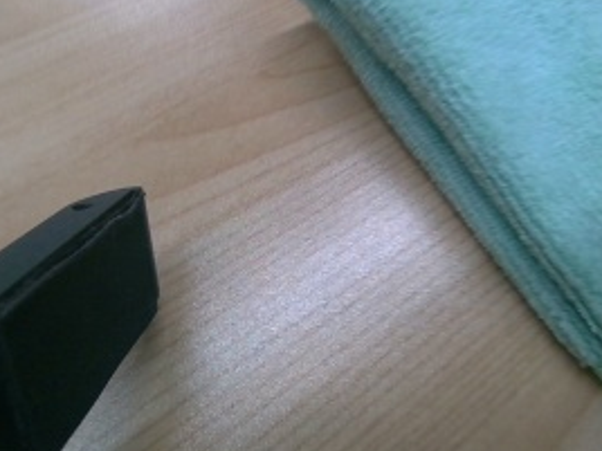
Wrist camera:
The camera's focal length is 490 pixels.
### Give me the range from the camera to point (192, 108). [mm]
That's 121 mm.

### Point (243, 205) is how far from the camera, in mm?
Point (243, 205) sits about 110 mm away.

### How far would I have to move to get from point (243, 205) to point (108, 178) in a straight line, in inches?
Estimated: 1.2 in.

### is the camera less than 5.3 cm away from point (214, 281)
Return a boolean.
False

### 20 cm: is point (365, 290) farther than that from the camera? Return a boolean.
False

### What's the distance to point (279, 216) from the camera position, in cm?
Roughly 10.9 cm.

